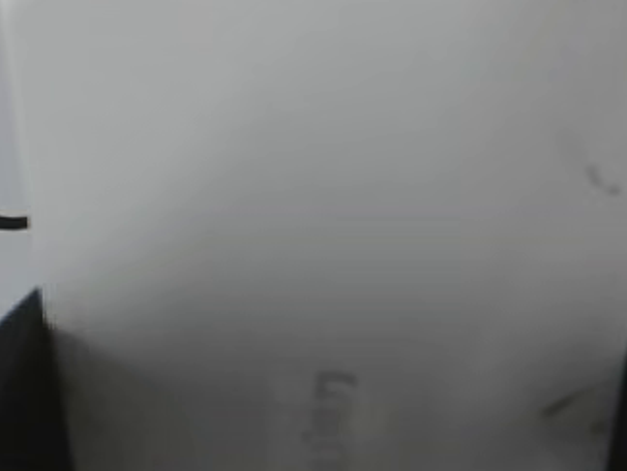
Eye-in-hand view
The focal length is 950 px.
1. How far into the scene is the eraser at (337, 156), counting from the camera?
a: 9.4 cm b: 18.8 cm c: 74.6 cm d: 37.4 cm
a
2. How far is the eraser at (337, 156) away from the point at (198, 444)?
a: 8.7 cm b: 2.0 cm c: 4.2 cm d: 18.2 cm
c
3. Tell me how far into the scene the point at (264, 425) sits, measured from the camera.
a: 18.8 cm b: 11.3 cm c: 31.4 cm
b
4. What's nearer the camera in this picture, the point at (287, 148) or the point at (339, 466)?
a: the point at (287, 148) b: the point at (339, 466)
a
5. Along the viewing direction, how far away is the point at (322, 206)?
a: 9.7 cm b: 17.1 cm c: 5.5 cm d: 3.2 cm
a
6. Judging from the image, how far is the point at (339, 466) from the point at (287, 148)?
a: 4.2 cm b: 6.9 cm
a
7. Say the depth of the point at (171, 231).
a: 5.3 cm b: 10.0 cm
b
